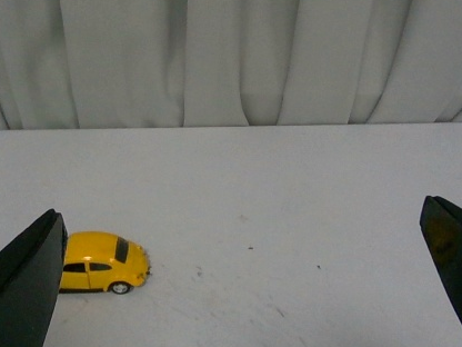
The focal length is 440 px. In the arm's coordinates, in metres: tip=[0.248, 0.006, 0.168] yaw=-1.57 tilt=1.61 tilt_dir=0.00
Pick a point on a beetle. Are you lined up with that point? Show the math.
Beetle: at (99, 261)
Going straight down, the gripper lands: below the picture
Error right in the picture ≈ -0.077 m
Error up in the picture ≈ 0.164 m
Picture right, in the arm's axes = (cos(yaw), sin(yaw)) = (cos(-1.57), sin(-1.57)) = (0.001, -1.000)
Picture up, in the arm's axes = (-sin(yaw), cos(yaw)) = (1.000, 0.001)
Move = error right × picture right + error up × picture up = -0.077 × (0.001, -1.000) + 0.164 × (1.000, 0.001) = (0.164, 0.077) m
Target = tip + move = (0.248, 0.006) + (0.164, 0.077) = (0.412, 0.083) m
Distance to move = √(0.164² + 0.077²) = 0.181 m
Lined up (within 0.02 m)? 0.181 ≥ 0.02, so no
